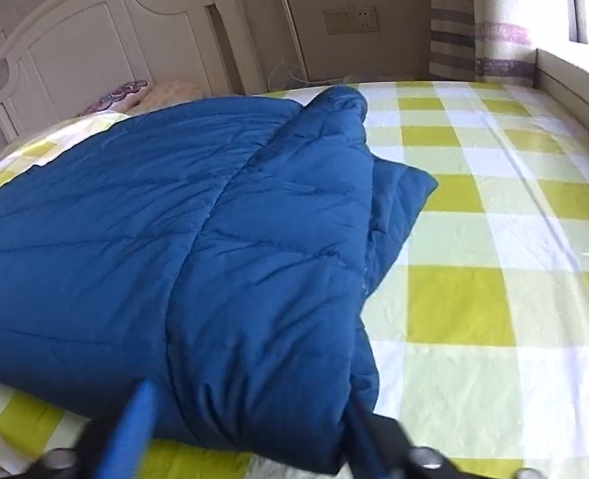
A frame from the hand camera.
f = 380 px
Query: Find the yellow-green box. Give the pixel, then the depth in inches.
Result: This image doesn't seem to have a yellow-green box in it.
Query: Do you see a bed anywhere? Answer yes or no.
Result: Yes
Query: Now find how far point (x=277, y=113) is from point (x=484, y=75). Report lengths in inches.
Result: About 16.5 inches.
Query: Any idea how far point (x=209, y=0) is from point (x=65, y=66) in inches?
Result: Straight line: 30.5 inches.
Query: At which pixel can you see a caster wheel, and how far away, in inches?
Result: I can't answer that: there isn't a caster wheel in the photo.
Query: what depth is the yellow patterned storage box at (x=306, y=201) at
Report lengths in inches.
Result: I can't tell, because I don't see any yellow patterned storage box.
Query: Distance of the jacket at (x=151, y=256) from the lens in inches?
Result: 5.9 inches, roughly.
